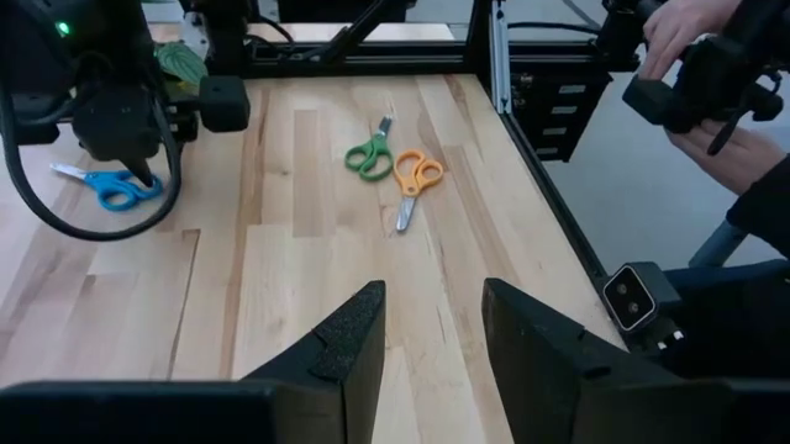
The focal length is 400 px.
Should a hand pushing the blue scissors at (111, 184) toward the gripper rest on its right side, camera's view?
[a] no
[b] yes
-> a
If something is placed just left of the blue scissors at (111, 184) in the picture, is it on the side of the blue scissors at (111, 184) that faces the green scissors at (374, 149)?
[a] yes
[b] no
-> b
